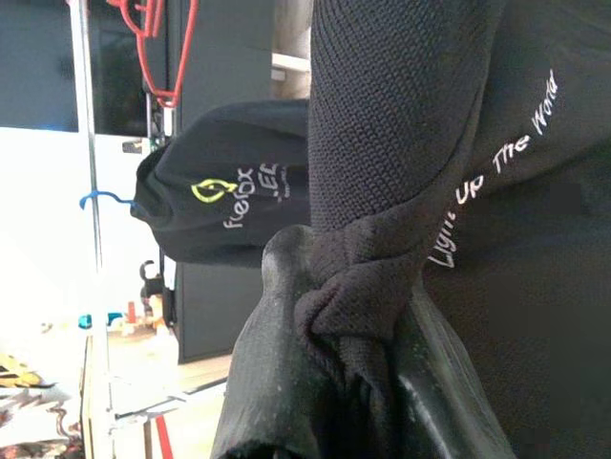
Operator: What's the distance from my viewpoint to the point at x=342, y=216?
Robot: That's 0.064 m.
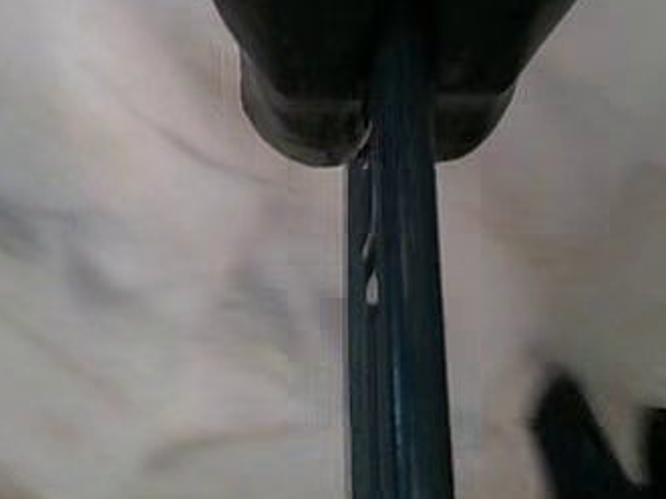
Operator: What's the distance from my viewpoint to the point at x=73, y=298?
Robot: That's 0.699 m.
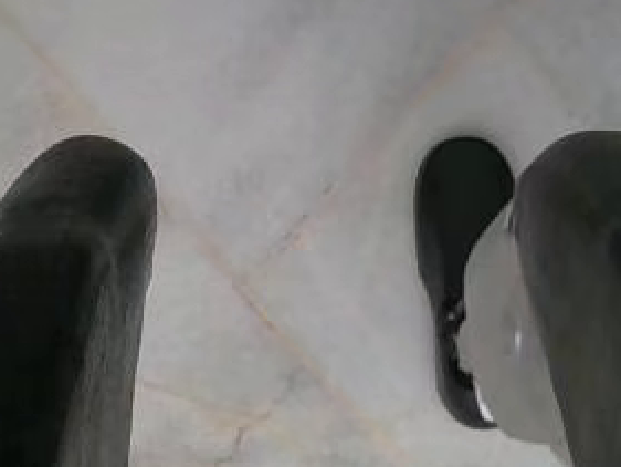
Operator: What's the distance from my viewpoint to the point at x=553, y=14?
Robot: That's 0.596 m.
